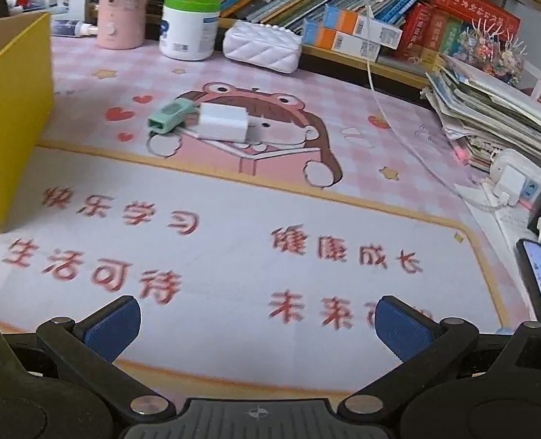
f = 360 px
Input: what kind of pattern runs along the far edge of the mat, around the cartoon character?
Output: it's a pale pink and white checked pattern with little hearts and stars on it.
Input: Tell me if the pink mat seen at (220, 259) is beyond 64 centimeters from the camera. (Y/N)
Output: N
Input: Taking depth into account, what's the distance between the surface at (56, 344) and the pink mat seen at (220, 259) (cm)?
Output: 19.7 centimeters
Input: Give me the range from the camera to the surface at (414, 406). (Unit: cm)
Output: 5.5 centimeters
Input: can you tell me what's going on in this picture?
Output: a gripper with two blue-padded fingers is over a desk mat with red chinese characters and a cartoon character, with a couple of small objects on the mat and books, papers and containers around the edges.
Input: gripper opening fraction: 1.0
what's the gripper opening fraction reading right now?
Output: it reads 1.0
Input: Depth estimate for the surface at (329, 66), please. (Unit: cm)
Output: 63.7 centimeters
